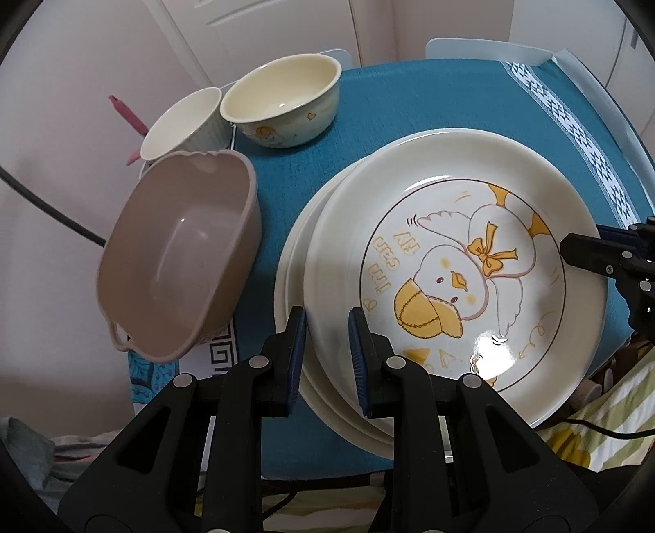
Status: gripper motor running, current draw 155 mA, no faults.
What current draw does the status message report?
The status message reports a current draw of 155 mA.
Distance from camera to the white ribbed bowl at <184, 123>: does it exceed 40 cm? Return a boolean.
False
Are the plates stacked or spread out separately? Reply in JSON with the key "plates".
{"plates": "stacked"}
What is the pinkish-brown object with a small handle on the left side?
A deep dish or basin
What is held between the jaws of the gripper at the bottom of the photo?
Nothing
